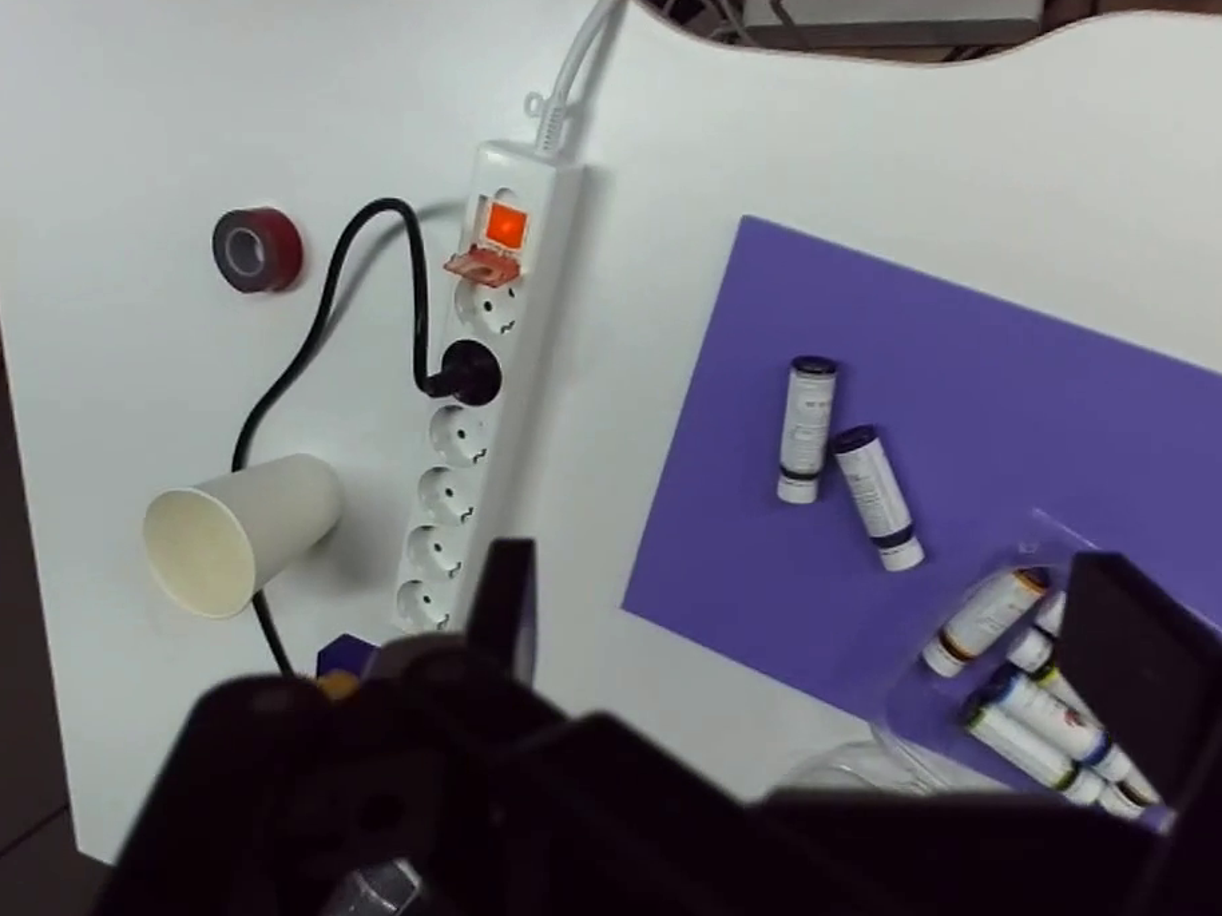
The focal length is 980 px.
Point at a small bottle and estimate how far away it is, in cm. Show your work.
Location: (857, 445)
Endpoints: (848, 429), (908, 568)
Size in pixels = sqrt((908 - 848)^2 + (568 - 429)^2) = 151 px
Actual size ≈ 8.2 cm
Depth = focal length * actual size / size in pixels = 980 * 8.2 / 151 = 53.2 cm
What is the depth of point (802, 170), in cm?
50.2
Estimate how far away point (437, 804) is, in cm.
11.5
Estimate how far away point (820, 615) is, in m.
0.577
